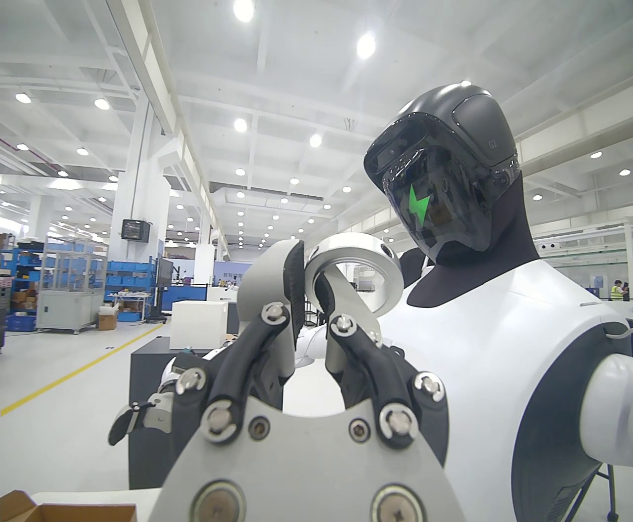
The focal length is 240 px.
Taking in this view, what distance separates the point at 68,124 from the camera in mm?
4462

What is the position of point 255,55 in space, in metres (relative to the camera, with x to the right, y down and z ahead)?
(-0.798, -3.122, 3.386)

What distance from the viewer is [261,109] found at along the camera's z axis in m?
4.274

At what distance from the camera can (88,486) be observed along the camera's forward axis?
49.96 inches

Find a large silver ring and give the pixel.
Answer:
[356, 277]

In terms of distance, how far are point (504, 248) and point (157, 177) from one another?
6141mm

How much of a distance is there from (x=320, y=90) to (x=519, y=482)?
4.959m

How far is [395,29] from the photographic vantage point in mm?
2943

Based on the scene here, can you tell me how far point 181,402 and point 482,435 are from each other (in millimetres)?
257

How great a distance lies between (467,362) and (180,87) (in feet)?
17.611

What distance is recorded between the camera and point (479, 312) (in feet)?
0.826

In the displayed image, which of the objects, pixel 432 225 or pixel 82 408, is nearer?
pixel 432 225

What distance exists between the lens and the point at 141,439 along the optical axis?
1068 mm

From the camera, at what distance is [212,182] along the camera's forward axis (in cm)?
739.7

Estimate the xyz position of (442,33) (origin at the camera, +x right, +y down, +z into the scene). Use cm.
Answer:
(179.1, -309.7, 290.8)

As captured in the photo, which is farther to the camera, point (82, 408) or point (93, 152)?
point (93, 152)

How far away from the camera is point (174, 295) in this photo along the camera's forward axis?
20.701 feet

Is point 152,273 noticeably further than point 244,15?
Yes
